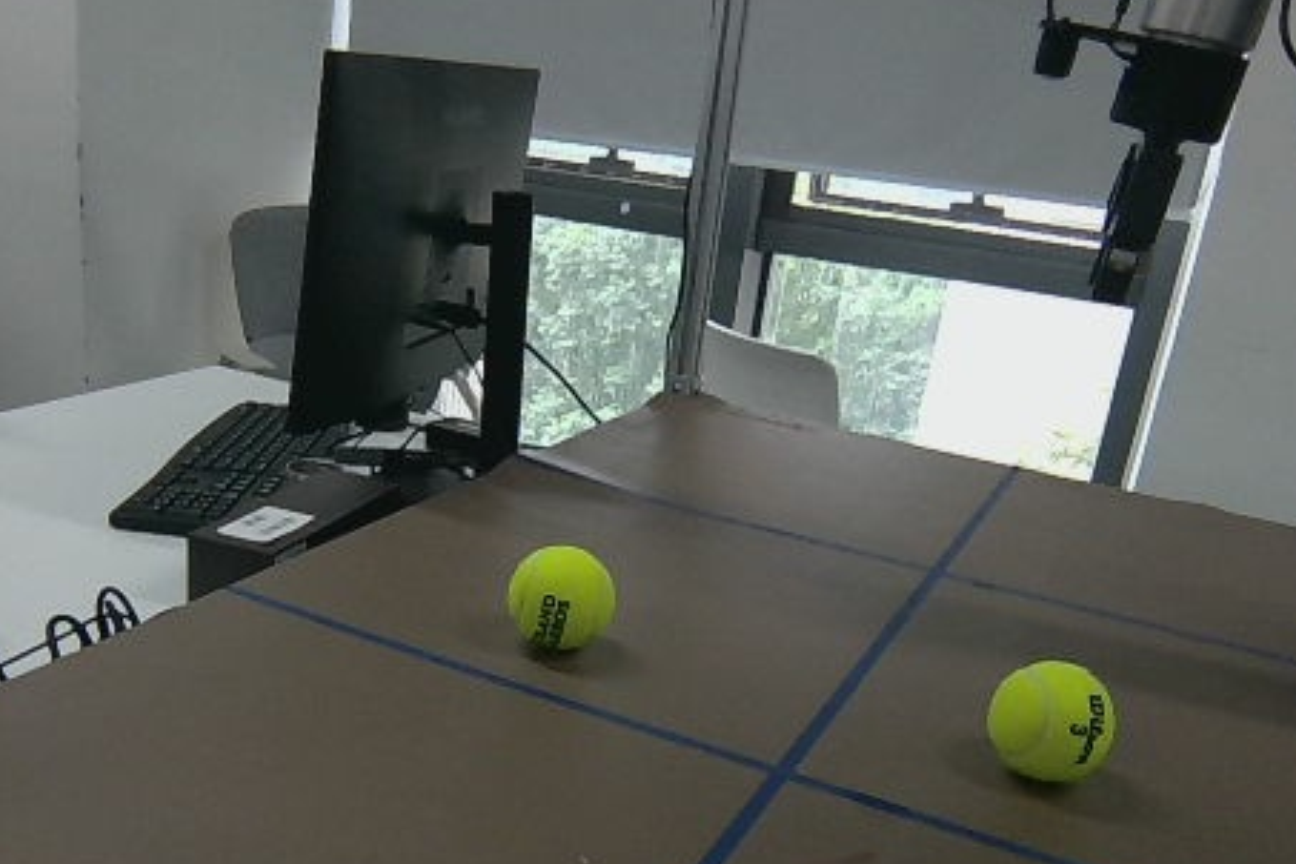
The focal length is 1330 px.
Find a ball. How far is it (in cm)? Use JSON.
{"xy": [1054, 722], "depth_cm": 73.4}
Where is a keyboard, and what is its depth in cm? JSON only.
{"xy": [247, 450], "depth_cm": 145.9}
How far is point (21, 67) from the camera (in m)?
2.279
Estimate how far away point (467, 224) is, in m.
1.353
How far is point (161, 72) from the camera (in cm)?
242.6
